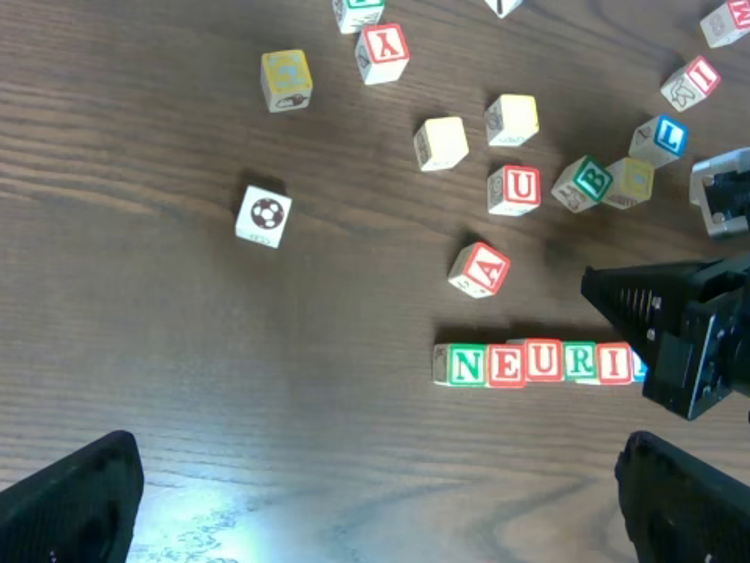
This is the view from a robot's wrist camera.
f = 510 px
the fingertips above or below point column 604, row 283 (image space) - below
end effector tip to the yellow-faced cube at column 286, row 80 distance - 0.320 m
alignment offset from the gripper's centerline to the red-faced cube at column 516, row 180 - 0.108 m to the right and 0.029 m down
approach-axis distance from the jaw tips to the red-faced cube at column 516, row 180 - 0.314 m
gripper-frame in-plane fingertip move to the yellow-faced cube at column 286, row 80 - 0.063 m to the left and 0.043 m up
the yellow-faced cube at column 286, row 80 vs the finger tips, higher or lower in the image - higher
